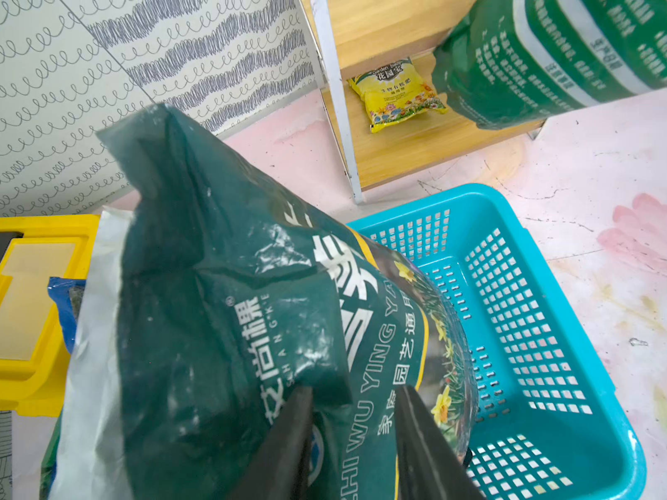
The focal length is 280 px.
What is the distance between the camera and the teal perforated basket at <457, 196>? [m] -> Roughly 0.279 m from the viewpoint.
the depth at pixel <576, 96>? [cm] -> Depth: 15.5 cm.
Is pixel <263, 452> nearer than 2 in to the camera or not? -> No.
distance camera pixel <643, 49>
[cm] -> I'd estimate 11.1 cm.
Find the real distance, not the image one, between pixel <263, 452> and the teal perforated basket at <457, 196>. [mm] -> ~273 mm
